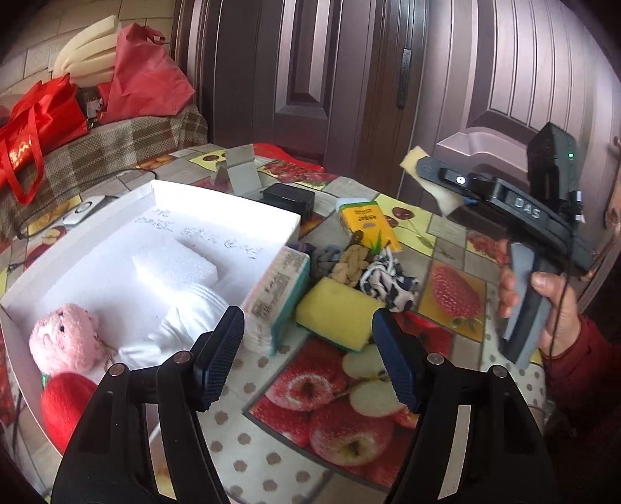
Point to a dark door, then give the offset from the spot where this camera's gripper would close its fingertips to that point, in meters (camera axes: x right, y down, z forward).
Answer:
(349, 78), offset (0.116, -0.512, 0.382)

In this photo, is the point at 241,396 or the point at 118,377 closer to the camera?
the point at 118,377

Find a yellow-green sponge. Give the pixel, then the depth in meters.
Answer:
[338, 314], 0.173 meters

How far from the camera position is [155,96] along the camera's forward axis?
0.438m

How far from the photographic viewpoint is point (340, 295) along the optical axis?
7.27 inches

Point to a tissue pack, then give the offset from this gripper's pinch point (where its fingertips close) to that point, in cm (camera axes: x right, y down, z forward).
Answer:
(276, 295), offset (-2.1, -0.6, 3.3)

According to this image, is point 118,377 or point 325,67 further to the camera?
point 325,67

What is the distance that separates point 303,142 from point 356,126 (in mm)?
206

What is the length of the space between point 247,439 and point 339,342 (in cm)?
9.8

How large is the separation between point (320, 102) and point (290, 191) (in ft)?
1.606

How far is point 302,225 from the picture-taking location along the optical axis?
1.047 feet

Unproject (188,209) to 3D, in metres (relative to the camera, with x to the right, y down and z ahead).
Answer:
(-0.164, -0.061, 0.298)

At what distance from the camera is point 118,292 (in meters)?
0.182

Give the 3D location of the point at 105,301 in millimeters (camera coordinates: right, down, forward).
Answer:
(-198, 47, 170)

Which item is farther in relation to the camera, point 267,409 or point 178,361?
point 267,409

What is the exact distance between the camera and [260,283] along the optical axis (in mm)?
168

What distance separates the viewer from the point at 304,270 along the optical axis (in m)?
0.185

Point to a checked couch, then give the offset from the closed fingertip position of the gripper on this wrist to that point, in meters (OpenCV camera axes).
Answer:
(117, 144), offset (-0.507, -0.329, 0.306)

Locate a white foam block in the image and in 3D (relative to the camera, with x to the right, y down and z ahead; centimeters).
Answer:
(175, 268), at (-12.2, 1.3, 19.9)

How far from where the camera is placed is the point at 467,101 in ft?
1.312

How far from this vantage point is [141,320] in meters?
0.166

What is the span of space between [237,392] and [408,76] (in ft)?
1.850

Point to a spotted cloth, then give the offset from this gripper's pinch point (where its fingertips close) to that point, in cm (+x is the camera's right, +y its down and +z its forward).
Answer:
(388, 279), offset (7.0, -1.3, 6.6)
